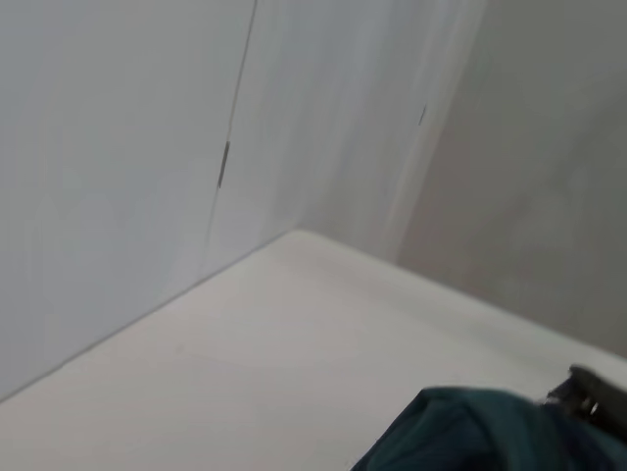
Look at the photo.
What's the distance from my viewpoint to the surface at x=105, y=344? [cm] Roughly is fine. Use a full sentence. The estimated depth of the surface at x=105, y=344 from the camera is 43 cm.
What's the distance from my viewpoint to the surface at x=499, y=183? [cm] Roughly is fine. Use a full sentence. The estimated depth of the surface at x=499, y=183 from the camera is 145 cm.
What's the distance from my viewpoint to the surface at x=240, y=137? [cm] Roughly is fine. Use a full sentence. The estimated depth of the surface at x=240, y=137 from the camera is 50 cm.
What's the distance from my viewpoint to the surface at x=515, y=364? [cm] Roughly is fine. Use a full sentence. The estimated depth of the surface at x=515, y=364 from the camera is 56 cm.
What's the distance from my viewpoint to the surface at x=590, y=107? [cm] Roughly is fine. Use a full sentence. The estimated depth of the surface at x=590, y=107 from the camera is 134 cm.
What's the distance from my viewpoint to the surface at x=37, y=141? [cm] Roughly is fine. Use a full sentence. The estimated depth of the surface at x=37, y=141 from the camera is 30 cm.
